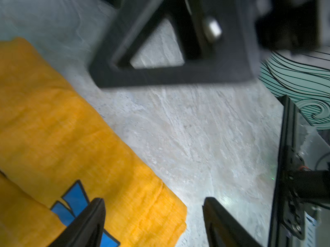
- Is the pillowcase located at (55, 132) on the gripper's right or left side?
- Left.
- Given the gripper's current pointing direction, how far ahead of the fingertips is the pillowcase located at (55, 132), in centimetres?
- 5.9 centimetres.
